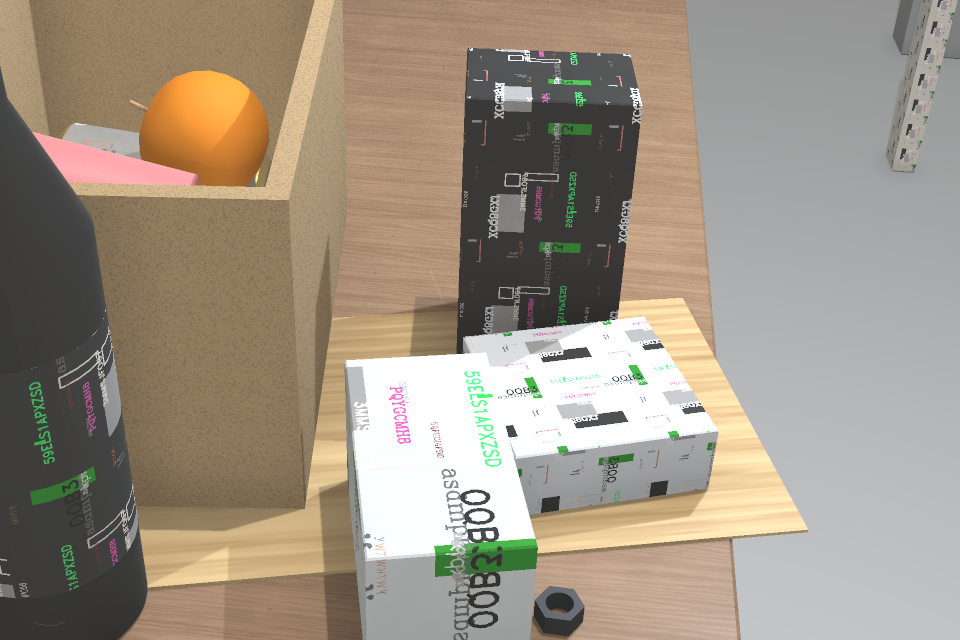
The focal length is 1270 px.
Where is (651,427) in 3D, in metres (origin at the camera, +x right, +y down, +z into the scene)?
(0.084, 0.053, 0.619)

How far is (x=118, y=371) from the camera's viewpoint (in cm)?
57.0

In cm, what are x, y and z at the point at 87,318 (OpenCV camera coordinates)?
(-14.5, -0.1, 46.7)

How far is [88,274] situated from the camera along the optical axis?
1.515ft

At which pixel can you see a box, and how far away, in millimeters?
(545, 188), 663 millimeters

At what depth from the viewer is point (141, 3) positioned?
30.43 inches

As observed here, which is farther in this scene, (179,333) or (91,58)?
(91,58)

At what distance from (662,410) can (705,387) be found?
0.09 metres

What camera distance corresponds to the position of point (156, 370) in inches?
22.46

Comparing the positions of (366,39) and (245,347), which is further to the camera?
(366,39)

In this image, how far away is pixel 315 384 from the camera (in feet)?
2.17

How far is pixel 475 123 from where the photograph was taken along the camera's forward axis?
64.3cm

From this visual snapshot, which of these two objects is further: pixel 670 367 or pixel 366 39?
pixel 366 39

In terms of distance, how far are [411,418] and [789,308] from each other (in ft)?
5.83

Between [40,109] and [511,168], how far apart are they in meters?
0.33

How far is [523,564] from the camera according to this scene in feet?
1.64

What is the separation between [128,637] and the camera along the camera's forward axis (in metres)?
0.55

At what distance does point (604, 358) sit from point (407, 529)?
201 mm
